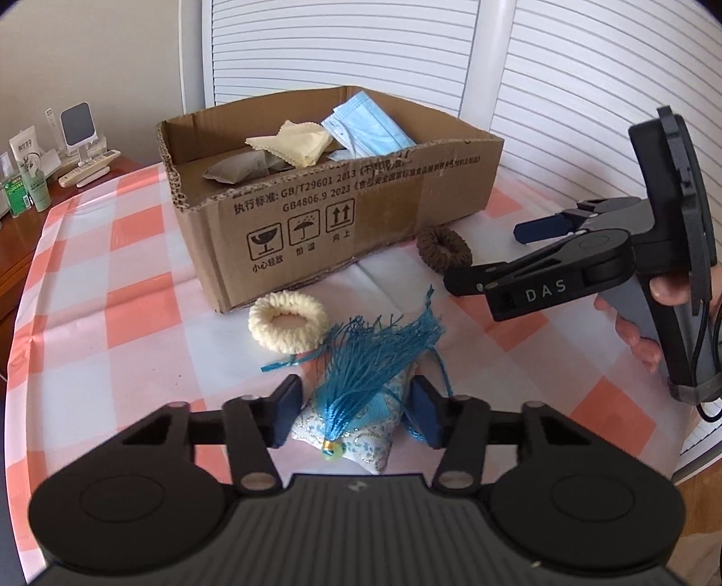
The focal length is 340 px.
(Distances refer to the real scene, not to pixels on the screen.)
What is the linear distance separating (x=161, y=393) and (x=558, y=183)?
1.725 feet

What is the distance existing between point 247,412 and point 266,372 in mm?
87

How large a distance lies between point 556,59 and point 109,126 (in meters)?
0.977

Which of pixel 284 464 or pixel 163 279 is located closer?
pixel 284 464

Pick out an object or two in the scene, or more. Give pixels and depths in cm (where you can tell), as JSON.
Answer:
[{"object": "cream scrunchie", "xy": [288, 328], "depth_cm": 19.2}, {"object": "cream cloth", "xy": [293, 144], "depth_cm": 30.6}, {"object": "wooden side table", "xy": [18, 253]}, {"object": "cardboard box", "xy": [361, 217], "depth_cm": 21.0}, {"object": "brown scrunchie", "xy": [445, 249], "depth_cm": 23.9}, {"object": "blue tassel", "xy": [375, 356], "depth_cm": 14.8}]

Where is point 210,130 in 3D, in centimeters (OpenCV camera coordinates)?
(-16.8, -19.8, 32.4)

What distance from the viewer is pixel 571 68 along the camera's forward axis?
29.4 centimetres

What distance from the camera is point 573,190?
1.305ft

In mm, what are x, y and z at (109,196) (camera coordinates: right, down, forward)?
(-285, -123, 296)

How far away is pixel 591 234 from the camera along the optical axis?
0.505 ft

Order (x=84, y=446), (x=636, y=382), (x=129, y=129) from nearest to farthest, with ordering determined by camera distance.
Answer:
(x=84, y=446) → (x=636, y=382) → (x=129, y=129)

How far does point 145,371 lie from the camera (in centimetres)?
16.5

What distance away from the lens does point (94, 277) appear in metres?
0.210

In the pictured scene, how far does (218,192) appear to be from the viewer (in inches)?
10.57

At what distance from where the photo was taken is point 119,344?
17.3 centimetres

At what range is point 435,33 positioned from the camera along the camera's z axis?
1.302ft

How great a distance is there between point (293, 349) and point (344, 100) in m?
0.372

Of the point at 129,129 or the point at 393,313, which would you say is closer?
the point at 393,313
